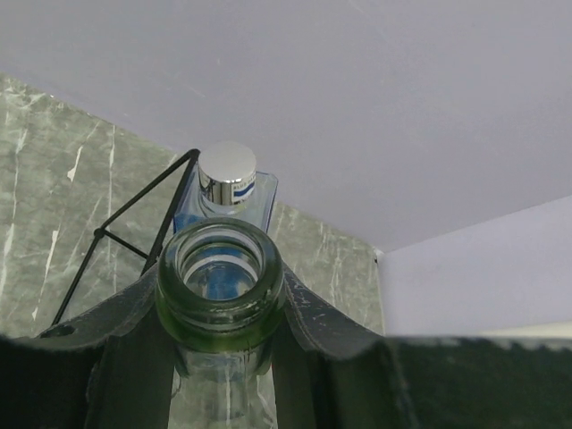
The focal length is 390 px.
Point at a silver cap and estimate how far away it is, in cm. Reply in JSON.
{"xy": [227, 158], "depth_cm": 22.3}
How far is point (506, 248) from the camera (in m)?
0.662
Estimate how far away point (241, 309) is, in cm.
10.2
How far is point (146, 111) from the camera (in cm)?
48.1
